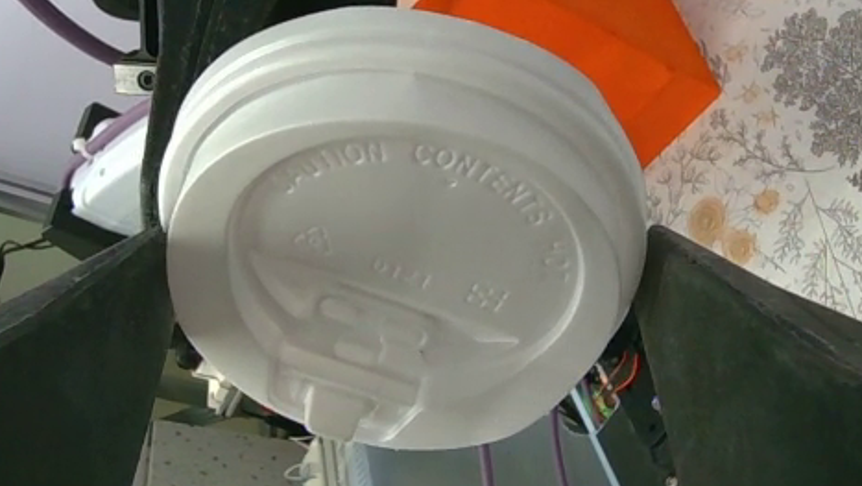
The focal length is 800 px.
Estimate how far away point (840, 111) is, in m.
0.545
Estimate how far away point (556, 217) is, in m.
0.123
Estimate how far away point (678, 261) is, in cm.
12.3
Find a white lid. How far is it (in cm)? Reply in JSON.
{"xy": [403, 189], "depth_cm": 12.2}
